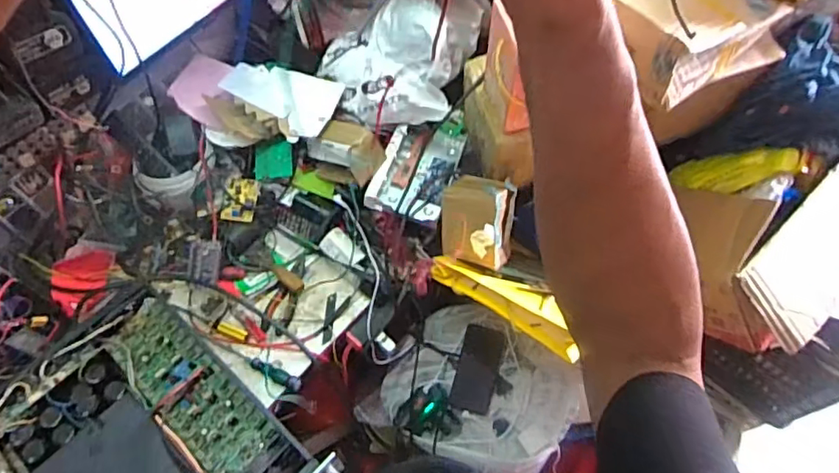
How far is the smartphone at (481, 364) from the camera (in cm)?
111.0
